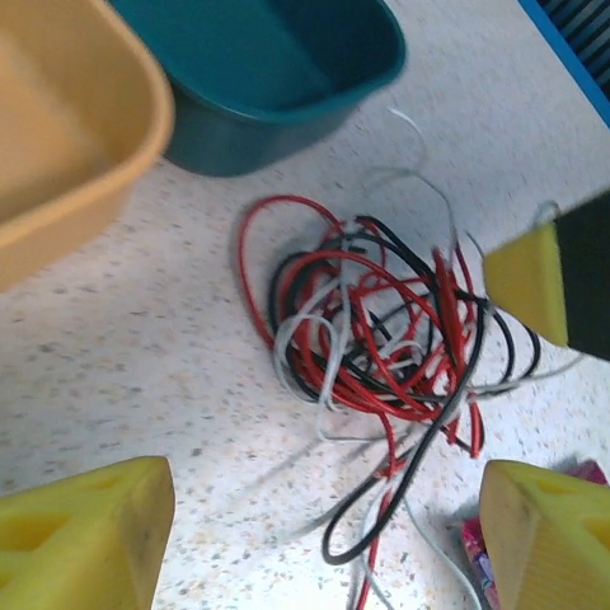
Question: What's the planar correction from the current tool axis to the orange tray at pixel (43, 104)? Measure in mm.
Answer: left: 136 and up: 51

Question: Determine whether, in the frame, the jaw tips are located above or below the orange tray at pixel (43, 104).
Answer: below

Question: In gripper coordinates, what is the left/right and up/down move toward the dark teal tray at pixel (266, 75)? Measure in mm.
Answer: left: 40 and up: 60

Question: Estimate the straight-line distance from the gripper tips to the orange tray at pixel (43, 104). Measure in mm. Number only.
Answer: 233

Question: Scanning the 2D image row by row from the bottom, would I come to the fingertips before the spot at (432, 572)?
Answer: no

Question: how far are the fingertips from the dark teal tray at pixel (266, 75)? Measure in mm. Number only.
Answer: 287

